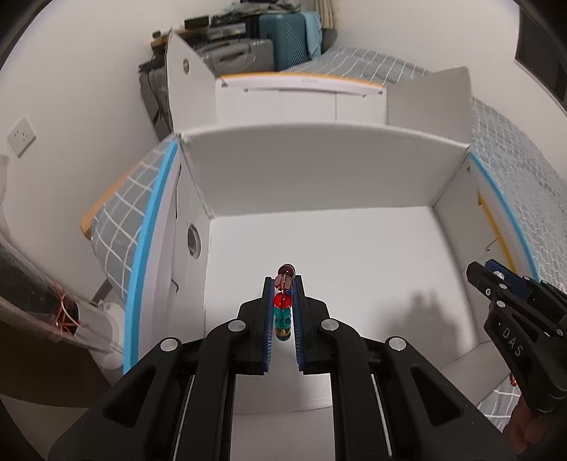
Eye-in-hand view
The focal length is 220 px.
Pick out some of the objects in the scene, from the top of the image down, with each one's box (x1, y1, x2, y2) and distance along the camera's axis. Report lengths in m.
1. white cardboard box: [127, 35, 494, 424], 0.230 m
2. gray suitcase: [197, 39, 274, 76], 0.521 m

